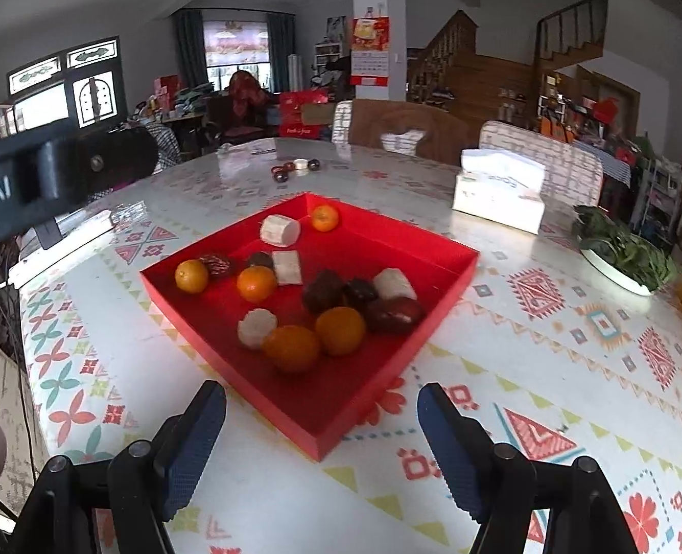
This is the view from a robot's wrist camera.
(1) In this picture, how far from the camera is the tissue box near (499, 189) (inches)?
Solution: 15.8 in
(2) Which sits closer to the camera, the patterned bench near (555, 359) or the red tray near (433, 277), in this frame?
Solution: The patterned bench
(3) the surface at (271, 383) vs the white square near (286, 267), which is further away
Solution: The white square near (286, 267)
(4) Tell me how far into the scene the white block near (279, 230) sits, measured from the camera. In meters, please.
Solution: 0.331 m
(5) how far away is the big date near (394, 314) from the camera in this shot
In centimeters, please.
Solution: 22.1 cm
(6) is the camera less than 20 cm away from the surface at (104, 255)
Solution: No
